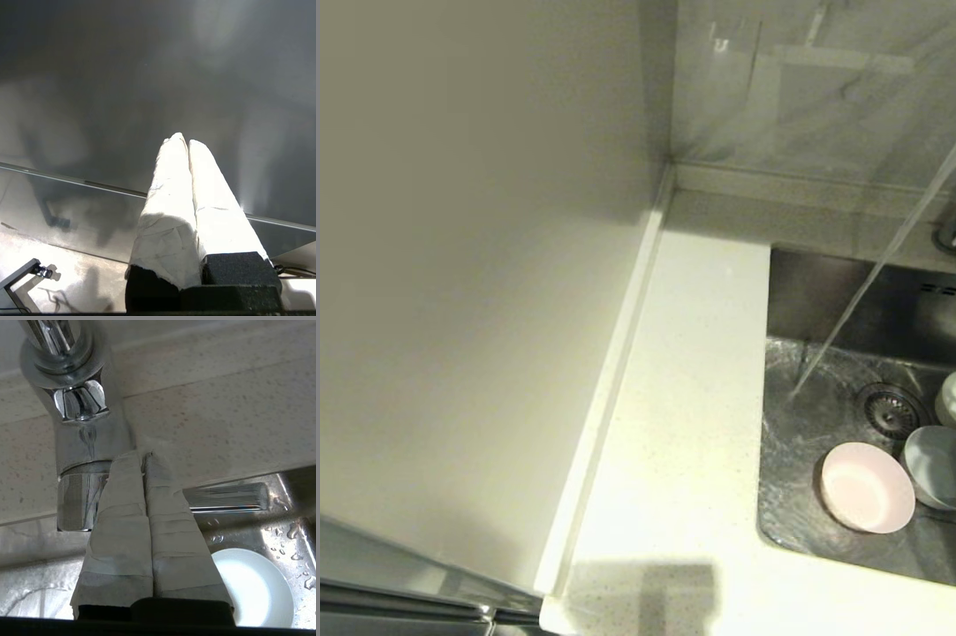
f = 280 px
measured depth of the point at (10, 426): 23 cm
the point at (171, 440) distance from viewpoint: 23 cm
the point at (238, 418) observed depth: 23 cm
camera range to the point at (27, 563): 39 cm
the point at (284, 456) camera range: 23 cm
